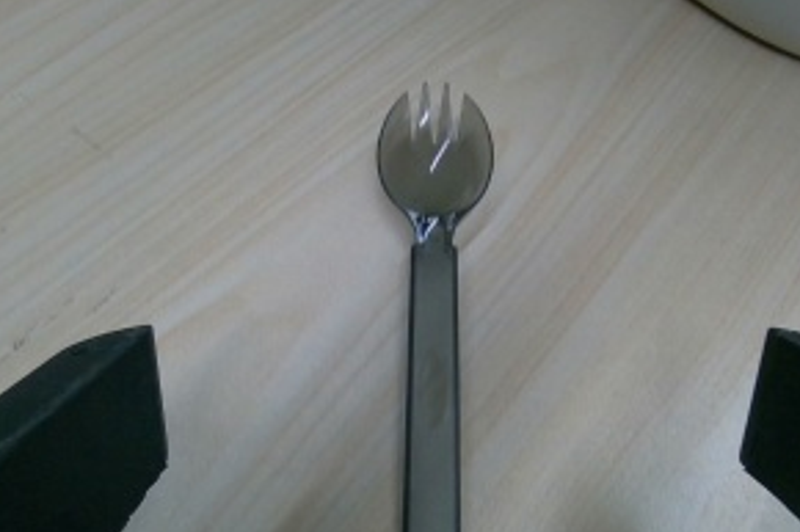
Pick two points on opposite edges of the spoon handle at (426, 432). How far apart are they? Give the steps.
Real size ≈ 1.0 cm
Edges: (406, 432), (456, 432)
Apparent size = 456 − 406 = 50 px
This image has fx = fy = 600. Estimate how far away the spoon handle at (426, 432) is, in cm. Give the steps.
Depth = focal length × real size ÷ apparent size = 600 × 1.0 ÷ 50 = 12.0 cm
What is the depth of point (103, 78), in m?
0.185
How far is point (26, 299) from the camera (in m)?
0.146
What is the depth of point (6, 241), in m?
0.155
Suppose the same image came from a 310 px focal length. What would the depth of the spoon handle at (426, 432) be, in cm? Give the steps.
Depth = focal length × real size ÷ apparent size = 310 × 1.0 ÷ 50 = 6.2 cm
